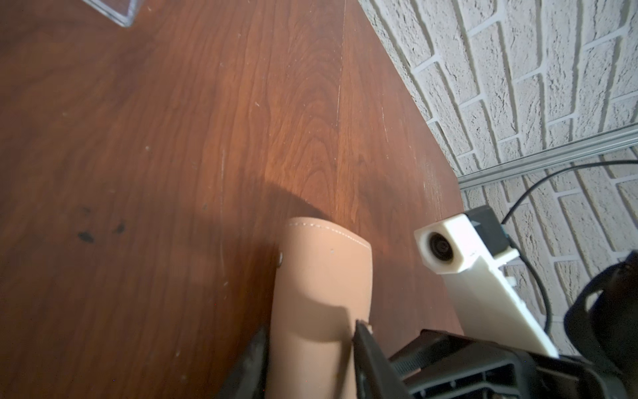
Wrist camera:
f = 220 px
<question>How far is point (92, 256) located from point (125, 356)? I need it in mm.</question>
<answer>32 millimetres.</answer>
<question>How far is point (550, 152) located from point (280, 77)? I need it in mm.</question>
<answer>744 millimetres.</answer>
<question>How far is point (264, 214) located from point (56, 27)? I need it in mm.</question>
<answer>99 millimetres.</answer>
